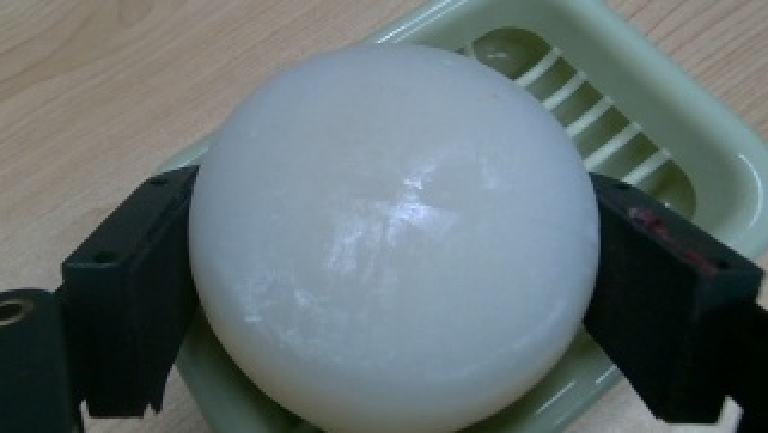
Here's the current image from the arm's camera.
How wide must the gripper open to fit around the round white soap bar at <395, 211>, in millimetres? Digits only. 55
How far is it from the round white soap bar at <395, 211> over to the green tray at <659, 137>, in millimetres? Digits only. 85
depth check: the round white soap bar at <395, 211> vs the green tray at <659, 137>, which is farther green tray
